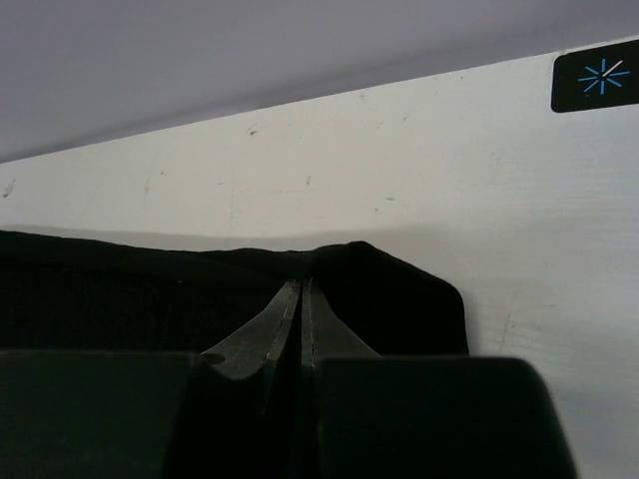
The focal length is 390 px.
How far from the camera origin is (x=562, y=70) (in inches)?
7.71

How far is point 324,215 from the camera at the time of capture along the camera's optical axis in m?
0.249

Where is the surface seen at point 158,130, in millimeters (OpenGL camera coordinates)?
(-172, 123, -414)

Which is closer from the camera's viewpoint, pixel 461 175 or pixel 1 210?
pixel 461 175

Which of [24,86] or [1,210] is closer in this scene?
[24,86]

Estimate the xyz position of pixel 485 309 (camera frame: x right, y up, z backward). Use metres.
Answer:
(0.077, -0.030, -0.181)

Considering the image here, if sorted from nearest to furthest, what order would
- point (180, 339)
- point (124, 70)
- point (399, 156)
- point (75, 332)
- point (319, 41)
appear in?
point (399, 156) < point (319, 41) < point (180, 339) < point (124, 70) < point (75, 332)

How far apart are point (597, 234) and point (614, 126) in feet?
0.171

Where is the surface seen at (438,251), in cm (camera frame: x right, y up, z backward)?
(6.1, -0.3, -20.2)

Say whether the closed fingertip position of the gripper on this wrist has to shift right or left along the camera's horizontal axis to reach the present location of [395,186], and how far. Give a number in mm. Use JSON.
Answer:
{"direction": "right", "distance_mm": 51}

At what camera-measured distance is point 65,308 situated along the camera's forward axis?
1.224ft

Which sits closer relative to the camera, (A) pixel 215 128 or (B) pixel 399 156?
(B) pixel 399 156

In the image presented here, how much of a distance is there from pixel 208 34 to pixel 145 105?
0.143m

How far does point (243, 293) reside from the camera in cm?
27.0

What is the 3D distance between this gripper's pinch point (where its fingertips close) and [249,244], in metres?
0.137

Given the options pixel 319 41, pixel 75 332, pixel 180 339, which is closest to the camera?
pixel 319 41

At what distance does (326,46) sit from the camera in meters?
0.257

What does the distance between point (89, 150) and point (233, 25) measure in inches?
12.47

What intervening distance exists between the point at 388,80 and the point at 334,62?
0.041m

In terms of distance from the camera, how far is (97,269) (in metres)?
0.362

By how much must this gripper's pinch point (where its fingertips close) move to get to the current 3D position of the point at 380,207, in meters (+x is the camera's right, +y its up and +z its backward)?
(0.042, 0.039, -0.080)

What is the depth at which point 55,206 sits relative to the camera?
48.1 cm

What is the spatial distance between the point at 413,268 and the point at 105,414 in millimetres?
185

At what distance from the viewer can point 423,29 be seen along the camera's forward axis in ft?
0.747

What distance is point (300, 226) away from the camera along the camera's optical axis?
0.258 meters

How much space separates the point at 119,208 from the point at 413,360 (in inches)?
16.50

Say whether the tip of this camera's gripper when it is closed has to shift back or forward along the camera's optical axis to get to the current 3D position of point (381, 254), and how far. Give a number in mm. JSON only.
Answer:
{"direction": "forward", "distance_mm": 65}
